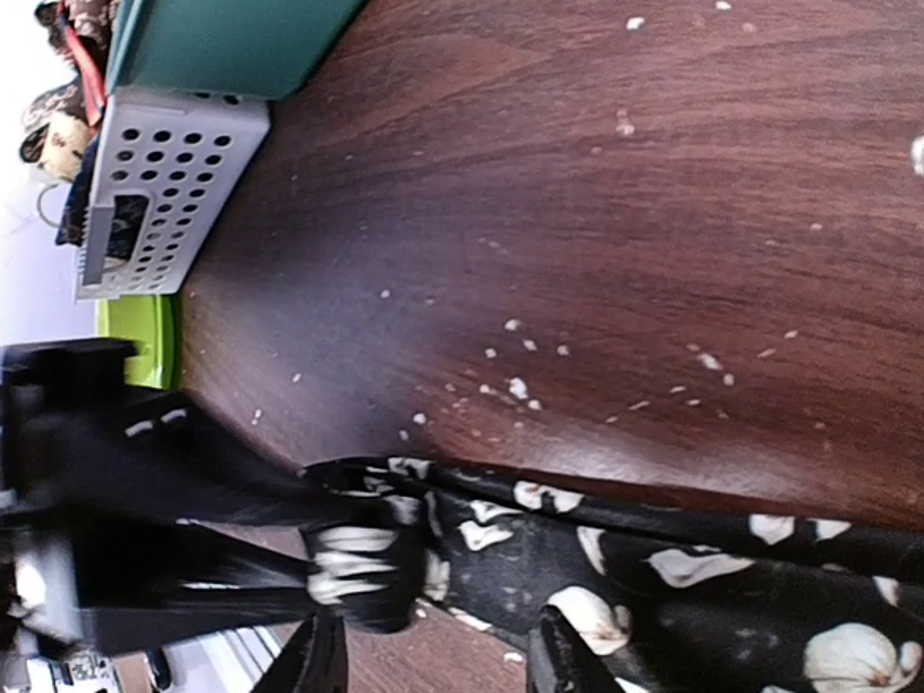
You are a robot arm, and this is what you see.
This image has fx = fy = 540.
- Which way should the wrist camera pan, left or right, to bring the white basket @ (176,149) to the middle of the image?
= left
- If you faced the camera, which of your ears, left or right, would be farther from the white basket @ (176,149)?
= left
